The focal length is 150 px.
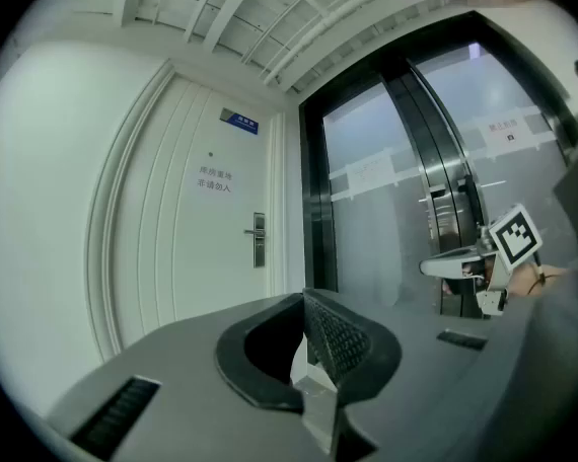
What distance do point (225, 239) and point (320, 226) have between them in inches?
27.66

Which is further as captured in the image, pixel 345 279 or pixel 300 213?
pixel 300 213

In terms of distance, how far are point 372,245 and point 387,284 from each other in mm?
250

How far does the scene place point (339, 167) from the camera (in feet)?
3.570

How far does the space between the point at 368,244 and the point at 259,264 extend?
69.1 cm

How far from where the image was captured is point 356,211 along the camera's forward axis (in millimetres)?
968

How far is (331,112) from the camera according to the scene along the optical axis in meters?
1.158

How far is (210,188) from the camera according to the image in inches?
30.64

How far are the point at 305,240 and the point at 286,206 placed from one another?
0.295 metres

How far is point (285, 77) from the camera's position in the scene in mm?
1051

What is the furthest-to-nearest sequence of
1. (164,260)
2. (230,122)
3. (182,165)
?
(230,122) → (182,165) → (164,260)

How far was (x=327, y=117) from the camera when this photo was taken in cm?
119.4

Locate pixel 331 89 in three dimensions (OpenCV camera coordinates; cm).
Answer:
(37.7, -132.6, 105.9)

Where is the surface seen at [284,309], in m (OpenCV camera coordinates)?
(-0.003, 0.047, 0.087)

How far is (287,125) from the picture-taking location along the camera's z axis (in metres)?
1.180

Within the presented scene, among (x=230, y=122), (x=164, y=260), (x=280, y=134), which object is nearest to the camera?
(x=164, y=260)

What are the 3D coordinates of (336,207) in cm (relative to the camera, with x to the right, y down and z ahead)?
(35.3, -17.7, 110.0)

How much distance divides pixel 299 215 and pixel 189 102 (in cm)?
109.3

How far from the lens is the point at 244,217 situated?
899 mm

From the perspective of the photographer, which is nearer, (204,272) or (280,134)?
(204,272)

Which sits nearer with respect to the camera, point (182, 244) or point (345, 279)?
point (182, 244)

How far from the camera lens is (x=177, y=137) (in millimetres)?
661

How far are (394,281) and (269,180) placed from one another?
1014 mm
